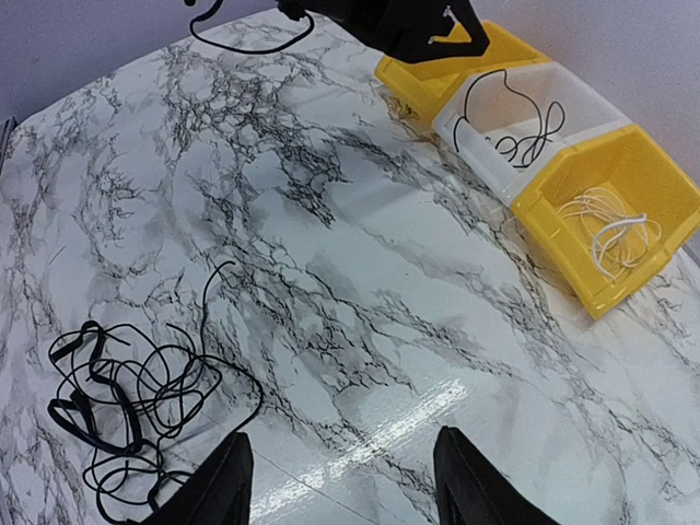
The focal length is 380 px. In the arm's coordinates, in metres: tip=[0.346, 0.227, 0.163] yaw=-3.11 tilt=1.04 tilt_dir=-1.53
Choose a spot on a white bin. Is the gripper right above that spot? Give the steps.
White bin: at (499, 114)
Where the gripper would land: (347, 470)
Offset right in the image: about 0.176 m
Offset up in the image: about 0.332 m
Image right, in the arm's axes = (cos(yaw), sin(yaw)) = (cos(-3.11), sin(-3.11)) = (-1.000, -0.032)
Image up, in the arm's axes = (-sin(yaw), cos(yaw)) = (0.032, -1.000)
Move = offset right * image right + offset up * image up = 0.176 * (-1.000, -0.032) + 0.332 * (0.032, -1.000) = (-0.165, -0.338) m
Target = tip + move = (0.346, 0.227) + (-0.165, -0.338) = (0.181, -0.111) m
Length of the move = sqrt((-0.165)^2 + (-0.338)^2) = 0.376 m
Lined up (within 0.02 m)? 0.376 >= 0.02, so no
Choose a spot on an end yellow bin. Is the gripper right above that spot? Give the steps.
End yellow bin: at (423, 86)
Where the gripper would land: (347, 470)
Offset right in the image: about 0.089 m
Offset up in the image: about 0.348 m
Image right, in the arm's axes = (cos(yaw), sin(yaw)) = (cos(-3.11), sin(-3.11)) = (-1.000, -0.032)
Image up, in the arm's axes = (-sin(yaw), cos(yaw)) = (0.032, -1.000)
Move = offset right * image right + offset up * image up = 0.089 * (-1.000, -0.032) + 0.348 * (0.032, -1.000) = (-0.078, -0.351) m
Target = tip + move = (0.346, 0.227) + (-0.078, -0.351) = (0.268, -0.124) m
Length of the move = sqrt((-0.078)^2 + (-0.351)^2) = 0.360 m
Lined up (within 0.02 m)? 0.360 >= 0.02, so no
